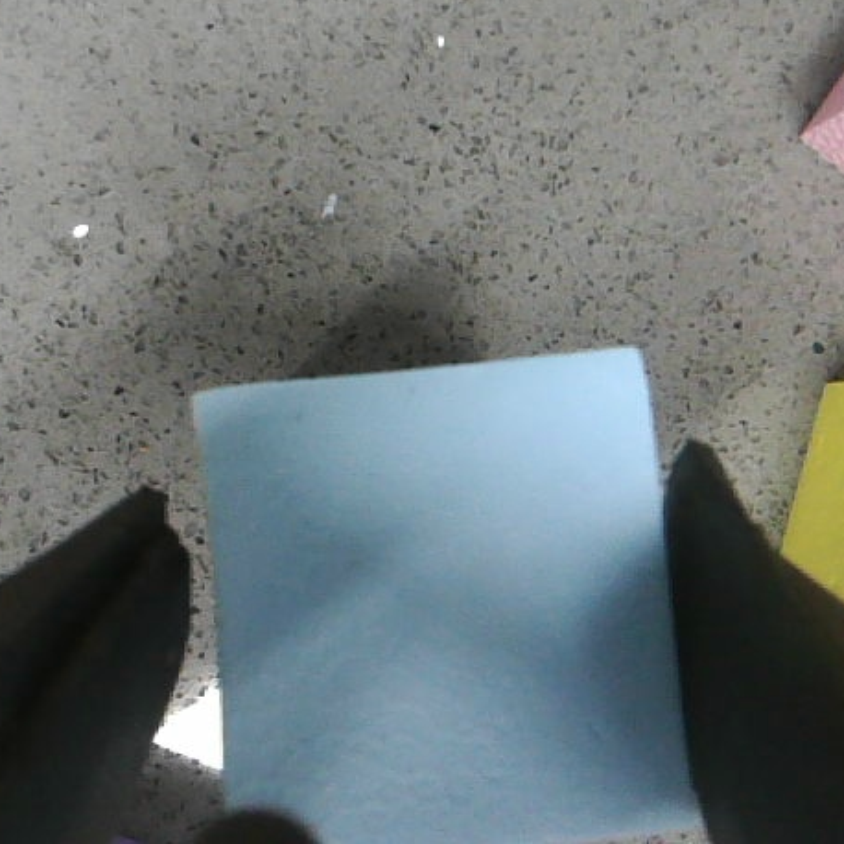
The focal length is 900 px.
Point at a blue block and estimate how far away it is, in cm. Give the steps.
Pixel: (446, 623)
Edge pixels: (220, 631), (667, 588)
Size in pixels = sqrt((667 - 220)^2 + (631 - 588)^2) = 449 px
Actual size ≈ 5.5 cm
Depth = focal length * actual size / size in pixels = 900 * 5.5 / 449 = 11.0 cm
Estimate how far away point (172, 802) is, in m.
0.220
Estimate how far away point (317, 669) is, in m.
0.108
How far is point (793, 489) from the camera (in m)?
0.242
